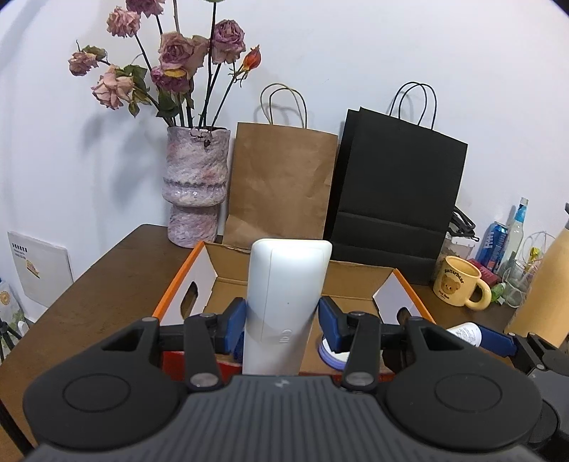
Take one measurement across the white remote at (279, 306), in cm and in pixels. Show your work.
Physical size ≈ 3.8 cm
Edge pixels: (246, 304), (316, 310)
Apparent size = √((316 - 246)² + (310 - 304)²) = 70 px
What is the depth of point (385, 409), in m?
0.048
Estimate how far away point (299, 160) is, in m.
0.503
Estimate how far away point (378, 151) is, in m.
0.449
